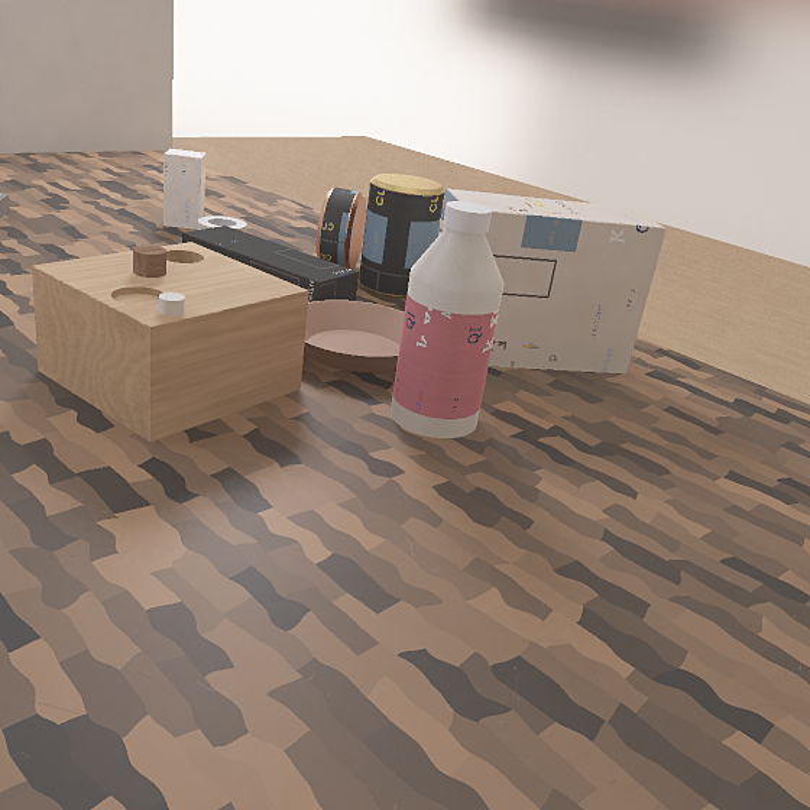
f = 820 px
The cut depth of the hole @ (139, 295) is 0.2 inches.
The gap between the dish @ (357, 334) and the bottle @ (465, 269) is 1.1 inches.
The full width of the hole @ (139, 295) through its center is 1.3 inches.
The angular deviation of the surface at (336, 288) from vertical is 0 deg.
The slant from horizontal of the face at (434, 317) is 90 deg.
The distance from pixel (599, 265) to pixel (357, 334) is 8.3 inches.
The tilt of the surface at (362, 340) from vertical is 90 deg.
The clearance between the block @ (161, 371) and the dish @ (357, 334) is 1.0 inches.
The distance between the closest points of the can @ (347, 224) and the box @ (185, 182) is 6.3 inches.
